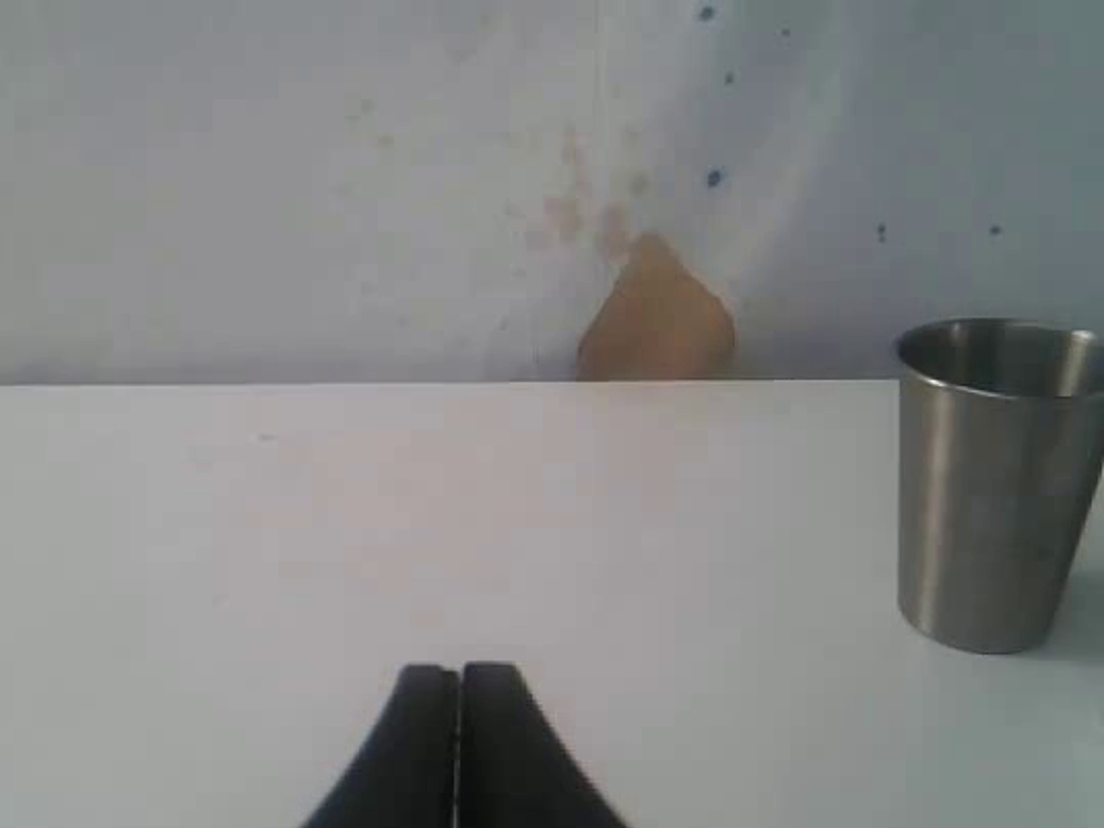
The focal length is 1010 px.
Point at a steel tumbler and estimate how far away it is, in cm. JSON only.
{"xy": [997, 484], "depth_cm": 38.9}
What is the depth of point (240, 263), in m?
0.743
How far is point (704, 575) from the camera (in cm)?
49.4
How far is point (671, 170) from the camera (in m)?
0.688
